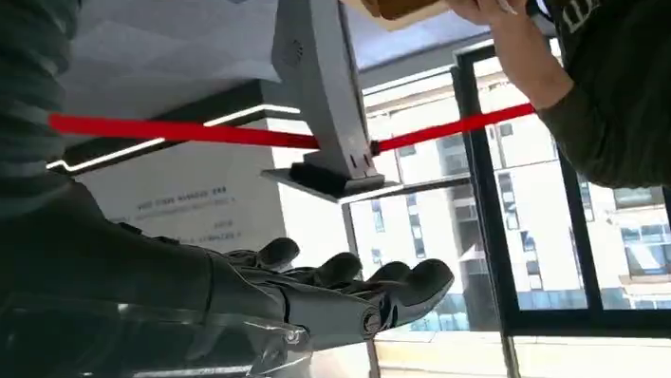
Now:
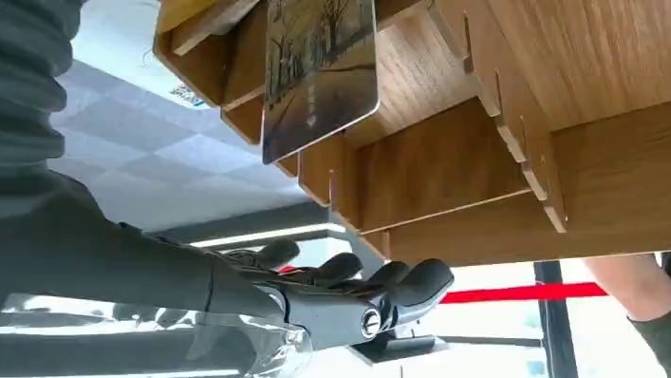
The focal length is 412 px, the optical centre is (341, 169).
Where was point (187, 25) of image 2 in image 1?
out of view
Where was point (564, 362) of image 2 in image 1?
[487, 192]
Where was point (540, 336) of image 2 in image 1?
[468, 174]
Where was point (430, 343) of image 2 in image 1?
[380, 180]
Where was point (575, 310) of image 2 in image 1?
[495, 147]
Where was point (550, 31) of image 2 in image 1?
out of view
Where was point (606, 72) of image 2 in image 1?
out of view
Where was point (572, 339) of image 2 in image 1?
[494, 172]
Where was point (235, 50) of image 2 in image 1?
out of view
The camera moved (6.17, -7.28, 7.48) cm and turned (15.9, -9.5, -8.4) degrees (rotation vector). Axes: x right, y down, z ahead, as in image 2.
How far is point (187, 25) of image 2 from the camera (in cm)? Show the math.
Same point in image 1: out of view, so can't triangulate
Depth by eye: about 14.8 cm
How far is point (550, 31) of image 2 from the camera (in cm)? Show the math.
Same point in image 1: out of view, so can't triangulate
Depth by eye: about 15.9 cm
